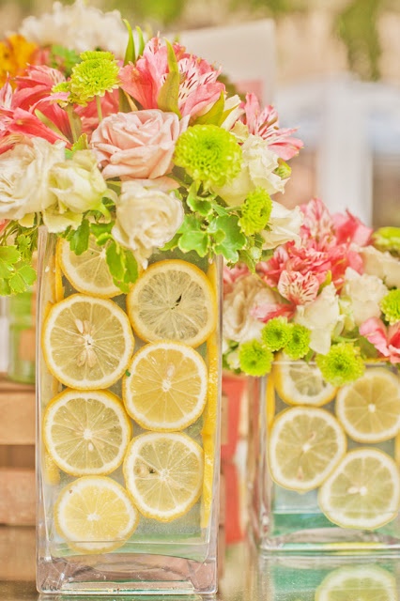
The square glass vase @ <127, 428> — real length? Use cm. Tell me briefly.
The object referred to as the square glass vase @ <127, 428> is roughly 22.4 cm long.
Not the length, the width: how wide is the white rose @ <146, 219>? Use cm. Tell me briefly.
The physical width of the white rose @ <146, 219> comes out to 4.5 cm.
the lemon slice @ <86, 342> how wide
Use cm. Tell me briefly.
A grasp on the lemon slice @ <86, 342> requires a jaw opening of about 5.9 cm.
